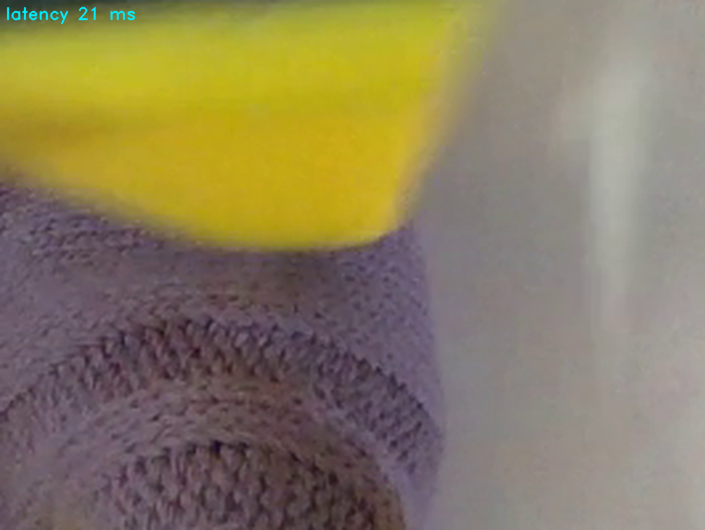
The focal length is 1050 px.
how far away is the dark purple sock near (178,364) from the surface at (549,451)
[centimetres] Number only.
5.8
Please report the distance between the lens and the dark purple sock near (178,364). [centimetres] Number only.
7.9
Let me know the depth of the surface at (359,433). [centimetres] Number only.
8.2
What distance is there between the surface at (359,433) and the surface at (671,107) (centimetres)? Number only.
7.2
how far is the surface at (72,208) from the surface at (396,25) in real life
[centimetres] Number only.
5.0
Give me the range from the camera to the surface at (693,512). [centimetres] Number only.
11.7
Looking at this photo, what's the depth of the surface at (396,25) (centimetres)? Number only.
4.7
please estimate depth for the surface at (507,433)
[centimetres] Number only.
12.4
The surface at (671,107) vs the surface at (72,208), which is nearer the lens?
surface at (72,208)
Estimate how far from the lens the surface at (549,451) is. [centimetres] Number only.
12.2
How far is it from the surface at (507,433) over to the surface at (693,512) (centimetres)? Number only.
2.1
